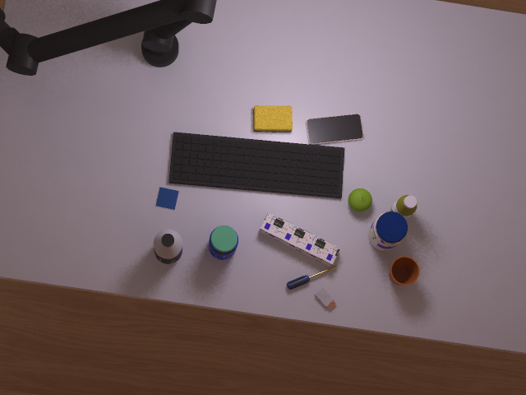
teleop here, will the keyboard fit between the pads at 0.3 m open? -> Yes
Does the box at (299, 239) have a width larger than 0.02 m? -> Yes
What size is the keyboard along its longest edge? Measure in metres. Roughly is fine. Tell me briefly. -> The estimated length of the keyboard is 0.4 m.
